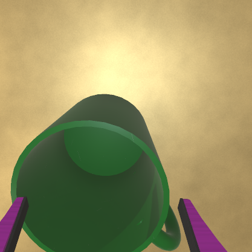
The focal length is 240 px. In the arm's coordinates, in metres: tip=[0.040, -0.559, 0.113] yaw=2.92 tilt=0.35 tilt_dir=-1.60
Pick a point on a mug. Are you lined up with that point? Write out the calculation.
Mug: at (95, 185)
Spot straight below the gripper: (112, 138)
Offset right in the picture ~ -0.013 m
Offset up in the picture ~ -0.037 m
Picture right, in the arm's axes = (cos(yaw), sin(yaw)) = (cos(2.92), sin(2.92)) = (-0.976, 0.220)
Picture up, in the arm's axes = (-sin(yaw), cos(yaw)) = (-0.220, -0.976)
Move = offset right * picture right + offset up * picture up = -0.013 * (-0.976, 0.220) + (-0.037) * (-0.220, -0.976) = (0.021, 0.033) m
Target = tip + move = (0.040, -0.559) + (0.021, 0.033) = (0.061, -0.526) m
Length of the move = sqrt(0.021**2 + 0.033**2) = 0.039 m
Lined up (within 0.02 m)? 0.039 >= 0.02, so no
